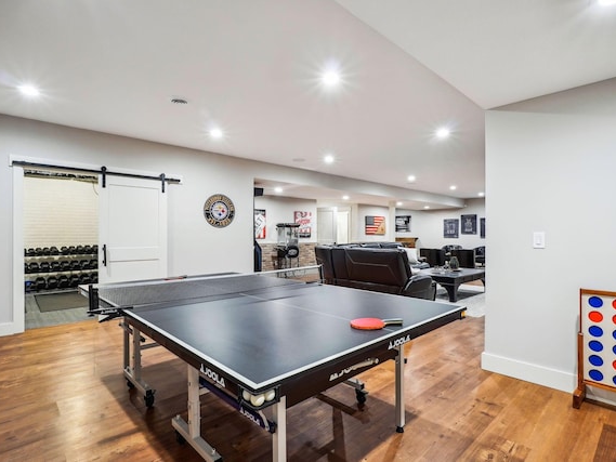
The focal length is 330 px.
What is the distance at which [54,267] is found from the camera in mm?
6636

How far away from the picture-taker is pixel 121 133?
4.43 metres

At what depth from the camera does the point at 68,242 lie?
721 centimetres

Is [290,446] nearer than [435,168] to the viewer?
Yes

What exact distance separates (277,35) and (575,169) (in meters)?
2.29

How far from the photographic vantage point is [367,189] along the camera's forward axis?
27.3 ft

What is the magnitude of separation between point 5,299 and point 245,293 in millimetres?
3247

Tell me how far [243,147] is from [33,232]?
5065mm

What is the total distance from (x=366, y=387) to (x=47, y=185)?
772cm

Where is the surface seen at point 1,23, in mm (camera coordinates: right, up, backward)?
(-1874, 1273, -2101)

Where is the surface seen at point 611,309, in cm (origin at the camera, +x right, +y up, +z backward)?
(203, -53, -218)

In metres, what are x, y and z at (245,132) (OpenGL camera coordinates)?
(-0.80, 1.27, -4.33)

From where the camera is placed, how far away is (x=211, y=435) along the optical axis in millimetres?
1938

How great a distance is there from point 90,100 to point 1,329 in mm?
2711

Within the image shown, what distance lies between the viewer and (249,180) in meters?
5.86

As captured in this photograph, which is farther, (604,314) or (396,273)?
(396,273)

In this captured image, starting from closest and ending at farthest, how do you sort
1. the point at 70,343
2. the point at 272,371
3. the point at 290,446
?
the point at 272,371 < the point at 290,446 < the point at 70,343

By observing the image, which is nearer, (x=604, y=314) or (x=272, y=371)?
(x=272, y=371)

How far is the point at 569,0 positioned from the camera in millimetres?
1509

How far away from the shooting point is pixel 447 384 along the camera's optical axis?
2523 mm

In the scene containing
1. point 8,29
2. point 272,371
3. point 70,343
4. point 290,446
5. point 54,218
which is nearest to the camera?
point 272,371

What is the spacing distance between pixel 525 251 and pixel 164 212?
14.5 feet

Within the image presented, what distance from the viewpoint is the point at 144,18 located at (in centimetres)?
202
